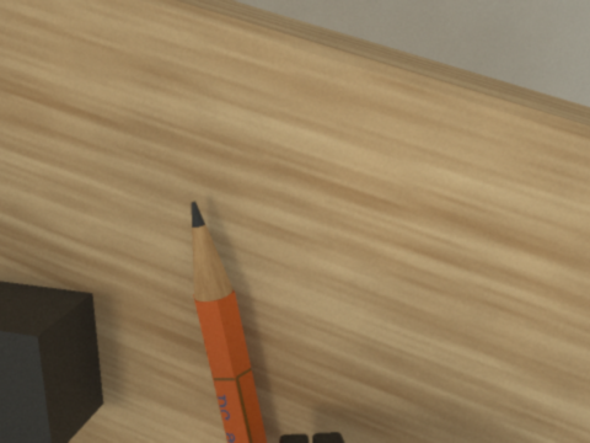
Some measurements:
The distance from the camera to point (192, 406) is 191mm.
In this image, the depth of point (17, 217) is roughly 187mm.
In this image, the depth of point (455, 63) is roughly 760mm.
